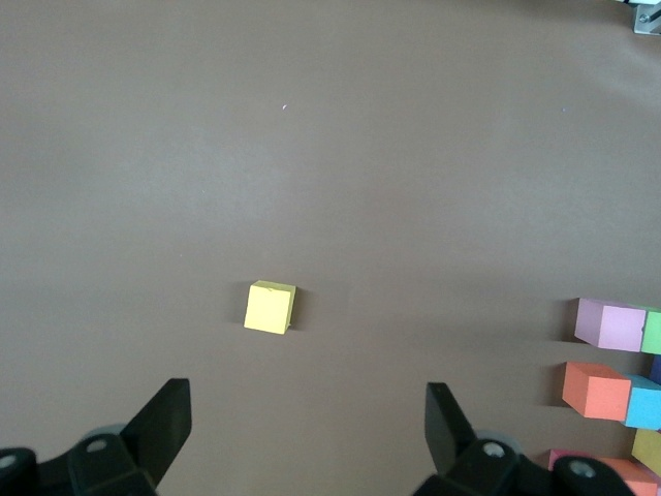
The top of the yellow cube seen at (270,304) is 5.8 centimeters above the table.
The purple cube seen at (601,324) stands 6.3 centimeters high.
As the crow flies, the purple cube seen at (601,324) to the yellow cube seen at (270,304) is 47.2 centimeters.
